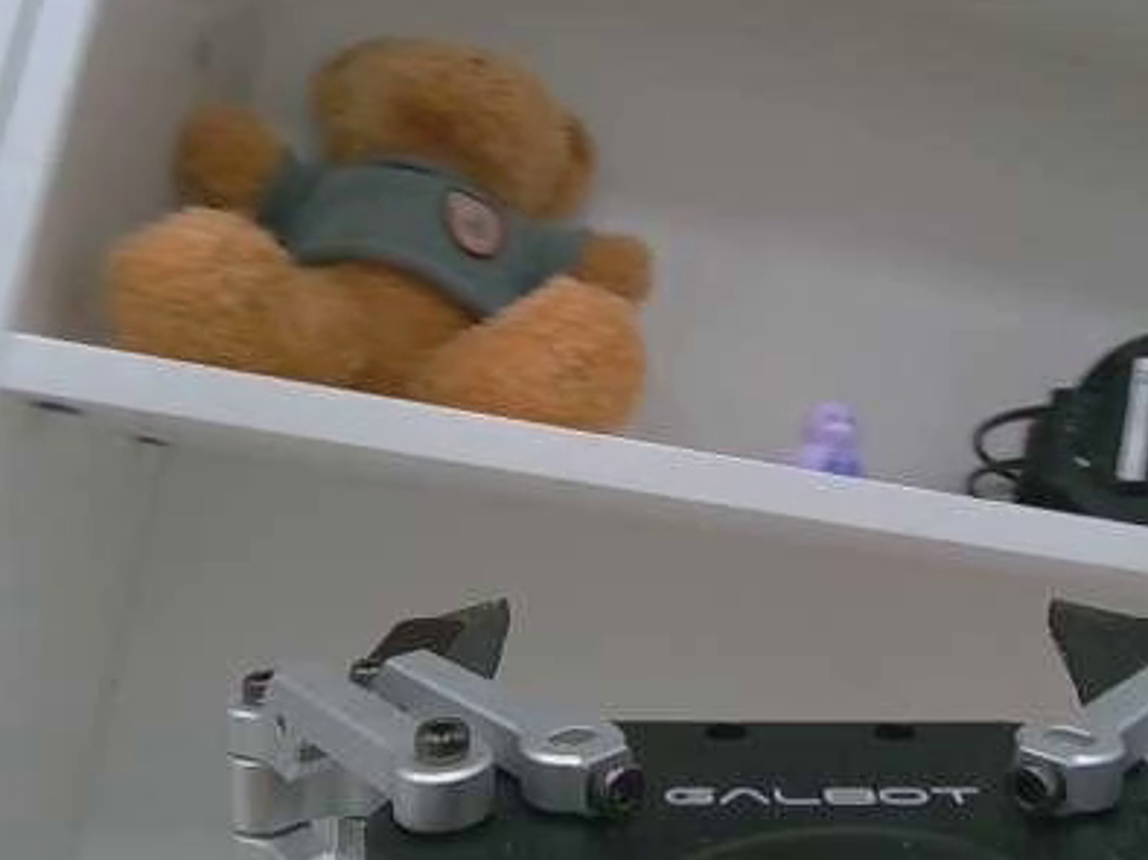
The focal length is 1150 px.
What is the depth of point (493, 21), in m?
0.666
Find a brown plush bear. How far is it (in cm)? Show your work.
Pixel: (421, 272)
Opposite edges: (178, 178), (649, 259)
Size in the image = √((649 − 178)² + (259 − 178)²) = 478 px
Actual size ≈ 22.0 cm
Depth = focal length × actual size / size in the image = 1150 × 22.0 / 478 = 52.9 cm
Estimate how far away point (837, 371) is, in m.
0.686
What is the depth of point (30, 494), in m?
0.414
